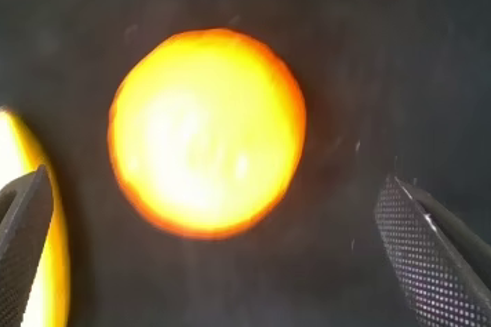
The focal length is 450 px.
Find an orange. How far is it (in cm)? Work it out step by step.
Pixel: (206, 134)
Endpoints: (138, 64), (275, 202)
Span in pixels = sqrt((275 - 138)^2 + (202 - 64)^2) = 194 px
Physical span: about 6.7 cm
Depth = focal length * physical span / span in pixels = 450 * 6.7 / 194 = 15.5 cm
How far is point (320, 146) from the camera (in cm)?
20.0
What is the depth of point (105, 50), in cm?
19.6
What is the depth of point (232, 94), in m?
0.140
